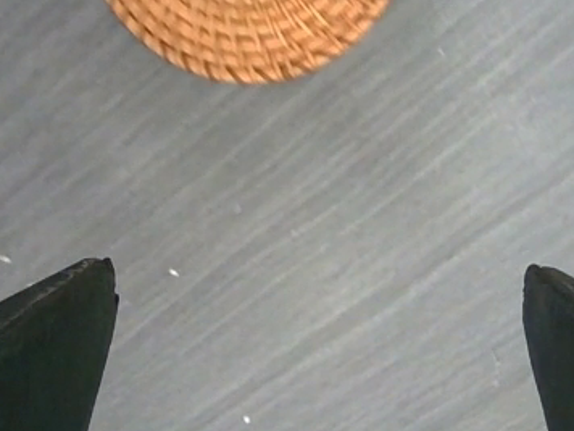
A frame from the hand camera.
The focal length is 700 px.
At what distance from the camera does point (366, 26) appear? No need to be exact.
23 centimetres
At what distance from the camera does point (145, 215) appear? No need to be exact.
26 centimetres
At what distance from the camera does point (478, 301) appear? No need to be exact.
27 centimetres
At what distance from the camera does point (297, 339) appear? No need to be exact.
28 centimetres
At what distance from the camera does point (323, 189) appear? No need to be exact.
26 centimetres
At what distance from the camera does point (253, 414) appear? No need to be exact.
30 centimetres
